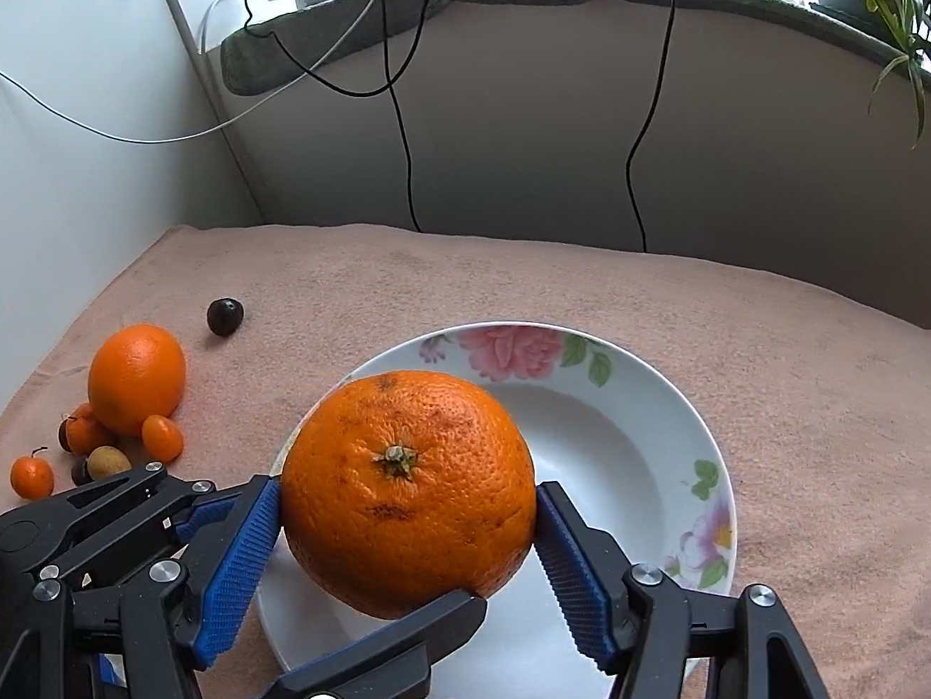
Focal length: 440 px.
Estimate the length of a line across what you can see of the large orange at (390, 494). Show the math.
Real size ~ 6.6 cm
Edges: (282, 520), (532, 462)
Apparent size = sqrt((532 - 282)**2 + (520 - 462)**2) = 257 px
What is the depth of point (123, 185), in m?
0.387
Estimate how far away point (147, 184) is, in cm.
41.6
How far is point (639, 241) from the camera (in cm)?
36.3
